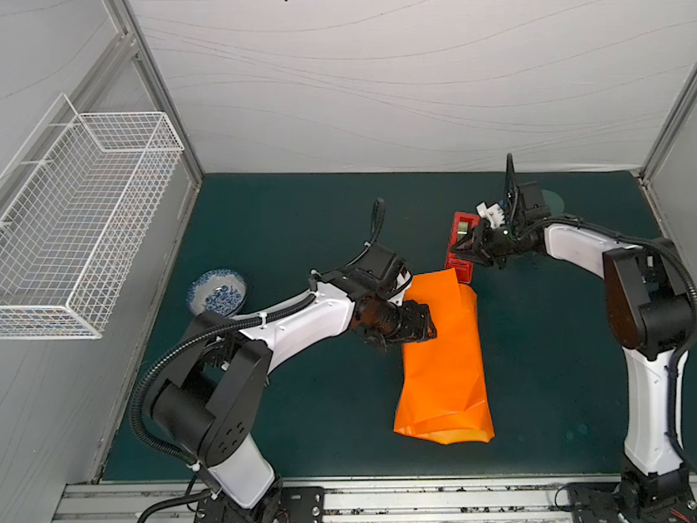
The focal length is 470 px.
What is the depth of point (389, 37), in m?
0.976
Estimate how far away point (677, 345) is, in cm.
60.1
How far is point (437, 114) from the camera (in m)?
1.145
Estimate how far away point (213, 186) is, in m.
1.230
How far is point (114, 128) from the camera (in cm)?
79.4
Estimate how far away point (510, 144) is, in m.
1.216
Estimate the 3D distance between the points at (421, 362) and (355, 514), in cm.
25.8
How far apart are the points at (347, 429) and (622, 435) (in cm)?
48.2
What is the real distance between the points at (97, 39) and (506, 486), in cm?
107.9
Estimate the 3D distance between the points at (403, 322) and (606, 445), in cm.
41.4
